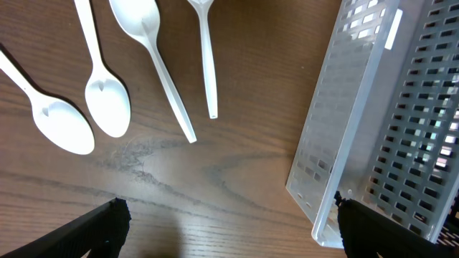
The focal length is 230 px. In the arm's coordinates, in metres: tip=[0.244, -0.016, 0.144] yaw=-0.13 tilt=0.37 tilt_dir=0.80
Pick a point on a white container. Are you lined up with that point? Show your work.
White container: at (378, 150)
Where the gripper would land: (196, 137)
Offset right in the image: about 0.224 m
Offset up in the image: about -0.022 m
Image right, in the arm's axes = (cos(yaw), sin(yaw)) = (cos(-0.13), sin(-0.13)) = (0.992, -0.130)
Image up, in the arm's axes = (-sin(yaw), cos(yaw)) = (0.130, 0.992)
Move = offset right * image right + offset up * image up = 0.224 * (0.992, -0.130) + (-0.022) * (0.130, 0.992) = (0.219, -0.051) m
Goal = tip + move = (0.244, -0.016) + (0.219, -0.051) = (0.463, -0.067) m
Length of the move = sqrt(0.219^2 + (-0.051)^2) = 0.225 m
Lined up (within 0.02 m)? 0.225 >= 0.02, so no
